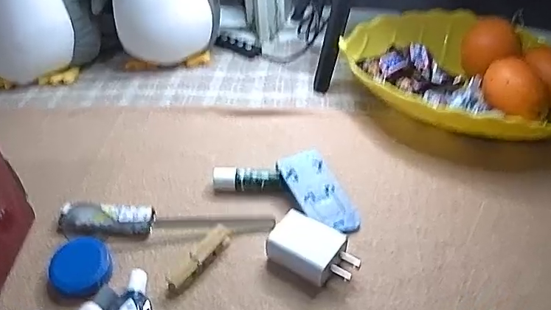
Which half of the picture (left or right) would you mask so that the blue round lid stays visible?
right
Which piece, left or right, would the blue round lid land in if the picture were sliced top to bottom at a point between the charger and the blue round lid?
left
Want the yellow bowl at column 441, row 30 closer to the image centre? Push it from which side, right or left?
right
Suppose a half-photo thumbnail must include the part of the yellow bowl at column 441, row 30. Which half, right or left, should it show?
right
